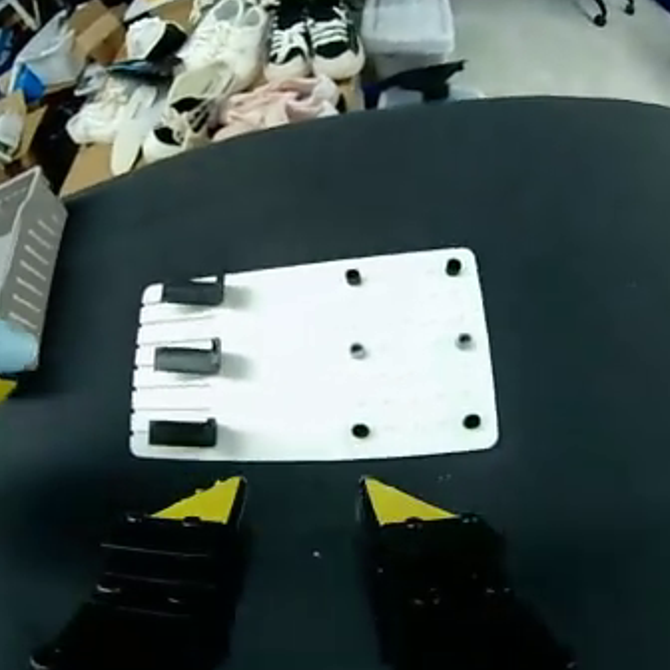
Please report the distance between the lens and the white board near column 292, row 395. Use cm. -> approximately 32.0 centimeters
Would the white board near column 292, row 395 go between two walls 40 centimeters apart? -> yes
